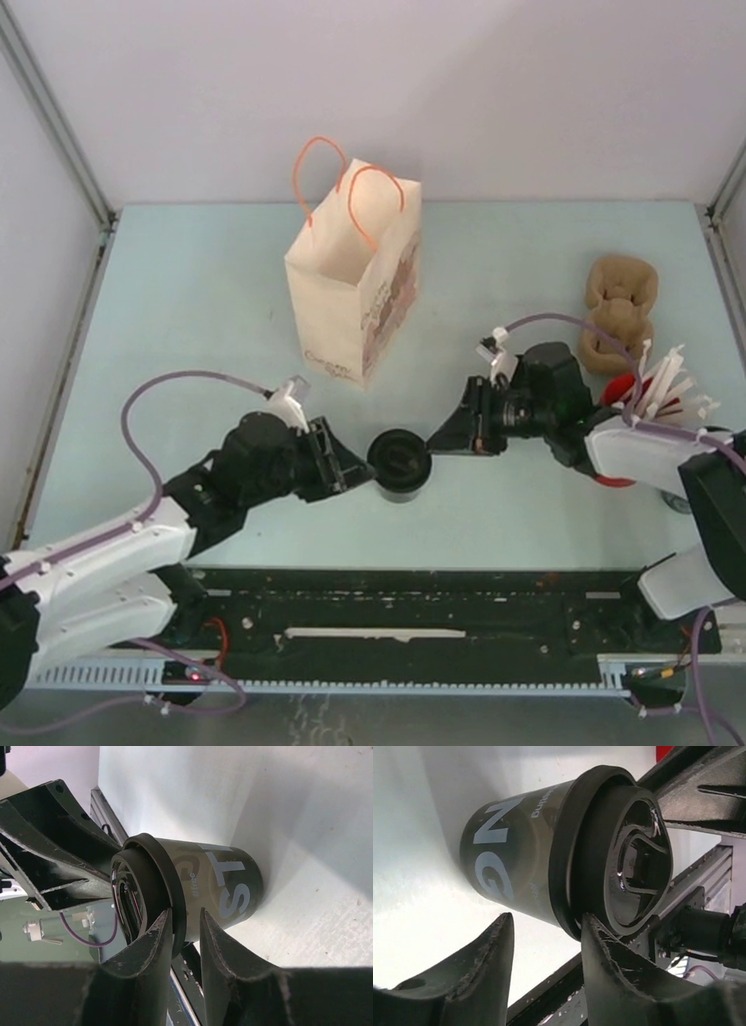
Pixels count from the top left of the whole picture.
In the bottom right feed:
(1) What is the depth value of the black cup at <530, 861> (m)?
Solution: Roughly 0.149 m.
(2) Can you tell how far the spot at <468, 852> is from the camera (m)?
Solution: Roughly 0.193 m.
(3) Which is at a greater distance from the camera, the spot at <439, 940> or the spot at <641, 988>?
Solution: The spot at <439, 940>.
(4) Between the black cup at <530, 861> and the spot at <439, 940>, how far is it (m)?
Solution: Roughly 0.093 m.
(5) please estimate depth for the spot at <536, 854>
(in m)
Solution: Roughly 0.146 m.
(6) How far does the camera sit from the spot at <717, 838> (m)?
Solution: Roughly 0.643 m.
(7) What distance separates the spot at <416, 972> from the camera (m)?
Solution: Roughly 0.192 m.
